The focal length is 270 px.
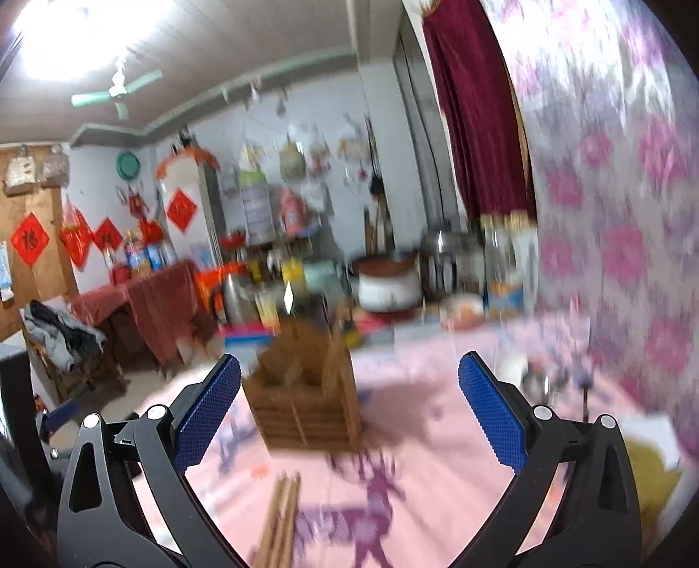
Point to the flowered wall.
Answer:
(612, 218)

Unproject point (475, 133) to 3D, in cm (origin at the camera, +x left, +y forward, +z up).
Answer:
(-45.5, 80.1, 52.8)

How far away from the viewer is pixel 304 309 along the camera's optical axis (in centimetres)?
38.2

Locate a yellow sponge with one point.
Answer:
(650, 477)

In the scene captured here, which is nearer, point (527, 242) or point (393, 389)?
point (393, 389)

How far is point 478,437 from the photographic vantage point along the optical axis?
295 millimetres

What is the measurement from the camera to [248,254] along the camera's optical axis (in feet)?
7.62

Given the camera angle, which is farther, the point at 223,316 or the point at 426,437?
the point at 223,316

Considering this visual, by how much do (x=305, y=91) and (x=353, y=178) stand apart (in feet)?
3.37

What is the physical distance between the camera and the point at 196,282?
1965 millimetres

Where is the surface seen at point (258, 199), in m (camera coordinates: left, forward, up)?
(0.757, 2.069, 0.660)

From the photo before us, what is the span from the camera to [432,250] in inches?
34.56

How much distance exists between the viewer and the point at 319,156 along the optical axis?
7.460ft

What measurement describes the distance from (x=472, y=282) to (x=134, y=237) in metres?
2.07

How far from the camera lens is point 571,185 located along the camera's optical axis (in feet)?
1.24

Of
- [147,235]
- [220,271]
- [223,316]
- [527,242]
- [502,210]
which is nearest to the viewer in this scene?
[527,242]

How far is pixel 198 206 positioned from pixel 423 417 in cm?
247.9

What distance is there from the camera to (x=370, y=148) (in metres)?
2.20

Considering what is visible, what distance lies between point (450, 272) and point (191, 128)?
3.00 m
